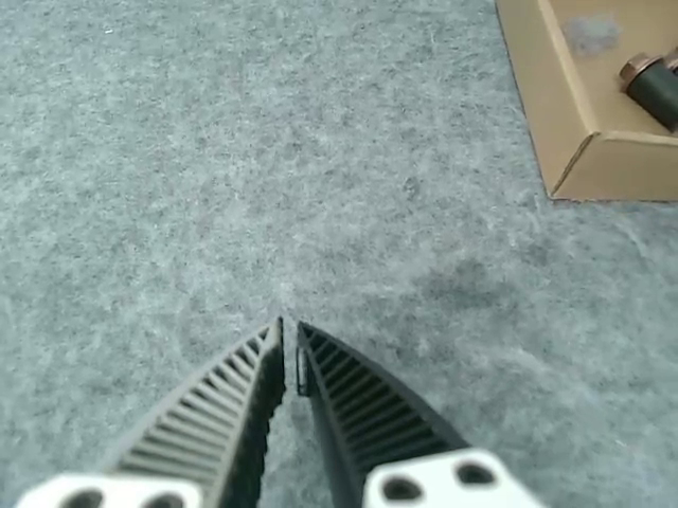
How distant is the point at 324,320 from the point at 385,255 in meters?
0.037

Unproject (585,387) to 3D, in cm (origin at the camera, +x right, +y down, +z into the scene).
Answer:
(8.8, 4.7, 16.9)

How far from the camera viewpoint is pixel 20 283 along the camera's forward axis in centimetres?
19.7

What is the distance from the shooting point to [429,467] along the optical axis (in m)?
0.076

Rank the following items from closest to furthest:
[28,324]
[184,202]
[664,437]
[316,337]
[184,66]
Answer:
[316,337] < [664,437] < [28,324] < [184,202] < [184,66]

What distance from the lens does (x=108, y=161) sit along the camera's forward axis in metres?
0.227

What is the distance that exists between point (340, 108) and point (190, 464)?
7.53 inches

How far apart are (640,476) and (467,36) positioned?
22.0 centimetres

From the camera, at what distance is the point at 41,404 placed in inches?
6.79

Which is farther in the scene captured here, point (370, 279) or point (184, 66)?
point (184, 66)

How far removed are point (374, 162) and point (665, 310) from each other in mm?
131

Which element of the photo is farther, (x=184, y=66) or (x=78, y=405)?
(x=184, y=66)

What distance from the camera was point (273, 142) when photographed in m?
0.229

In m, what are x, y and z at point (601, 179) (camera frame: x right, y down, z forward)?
(0.103, -0.029, 0.186)

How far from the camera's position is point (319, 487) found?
0.514ft

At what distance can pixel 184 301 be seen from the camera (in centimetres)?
19.0

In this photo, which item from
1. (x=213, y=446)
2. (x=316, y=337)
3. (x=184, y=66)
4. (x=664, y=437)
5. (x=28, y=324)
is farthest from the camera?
(x=184, y=66)

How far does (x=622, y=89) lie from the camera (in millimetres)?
237

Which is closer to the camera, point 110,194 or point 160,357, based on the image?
point 160,357

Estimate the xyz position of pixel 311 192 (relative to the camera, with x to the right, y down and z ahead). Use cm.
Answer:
(-1.1, -2.8, 21.4)

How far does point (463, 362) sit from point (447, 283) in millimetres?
32

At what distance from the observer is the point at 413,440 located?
0.291 feet

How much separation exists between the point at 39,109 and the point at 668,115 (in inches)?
12.15
